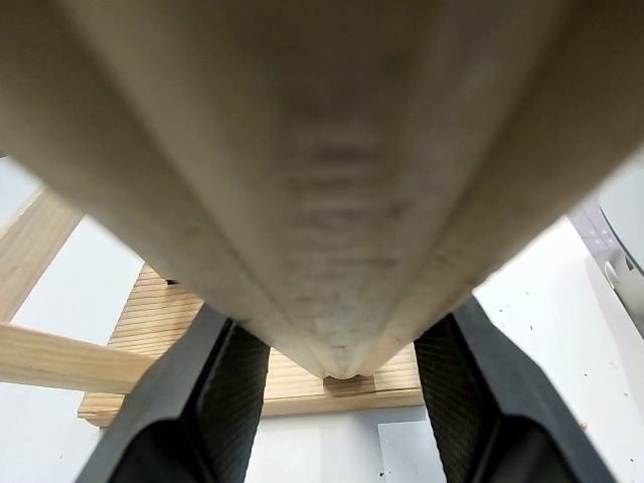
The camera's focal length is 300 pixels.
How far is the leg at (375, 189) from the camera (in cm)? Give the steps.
Actual span ≈ 7.1 cm
Opposite edges: (52, 189), (594, 189)
Span in the image = 594 - 52 = 542 px
Depth = focal length × actual span / span in the image = 300 × 7.1 / 542 = 3.9 cm
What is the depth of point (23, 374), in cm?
11.6
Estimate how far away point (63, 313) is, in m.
0.283
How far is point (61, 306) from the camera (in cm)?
28.9
